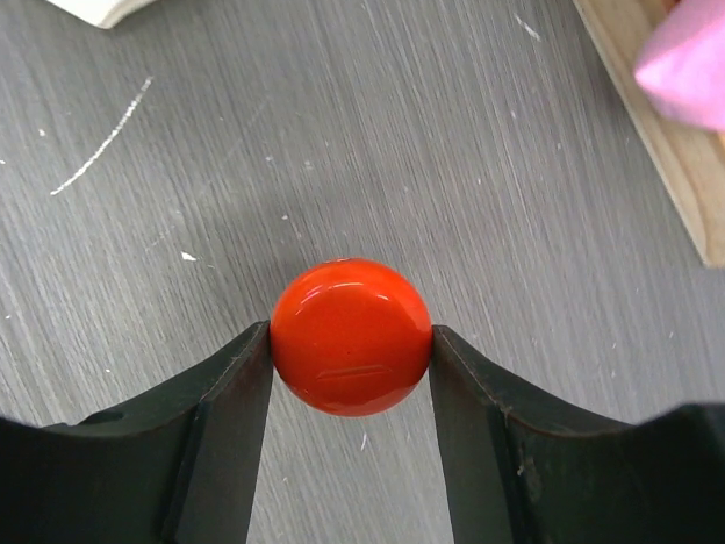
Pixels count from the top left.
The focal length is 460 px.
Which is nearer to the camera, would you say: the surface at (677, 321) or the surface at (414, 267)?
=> The surface at (414, 267).
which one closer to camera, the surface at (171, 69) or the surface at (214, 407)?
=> The surface at (214, 407).
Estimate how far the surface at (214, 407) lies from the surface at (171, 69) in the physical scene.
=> 8.7 inches.
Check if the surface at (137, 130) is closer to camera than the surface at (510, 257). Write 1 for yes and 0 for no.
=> 1
